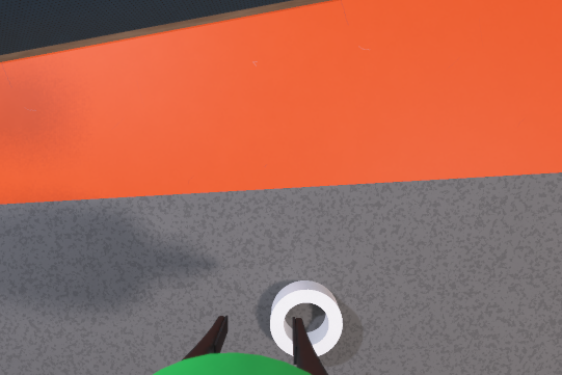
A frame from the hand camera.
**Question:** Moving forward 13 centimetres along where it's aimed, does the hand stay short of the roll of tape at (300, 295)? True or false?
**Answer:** False.

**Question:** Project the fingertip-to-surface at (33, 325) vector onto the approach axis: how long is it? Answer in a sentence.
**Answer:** The approach depth from the fingertips to the surface at (33, 325) is about 9.1 centimetres.

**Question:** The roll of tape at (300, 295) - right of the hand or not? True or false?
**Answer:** True.

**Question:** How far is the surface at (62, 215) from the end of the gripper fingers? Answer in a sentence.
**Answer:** The gap from the gripper tips to the surface at (62, 215) is around 18.1 centimetres.

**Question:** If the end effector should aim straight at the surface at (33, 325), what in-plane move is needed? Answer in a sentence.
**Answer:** The alignment correction needed for the surface at (33, 325) in the tool frame is 18.2 centimetres left and 4.6 centimetres down.

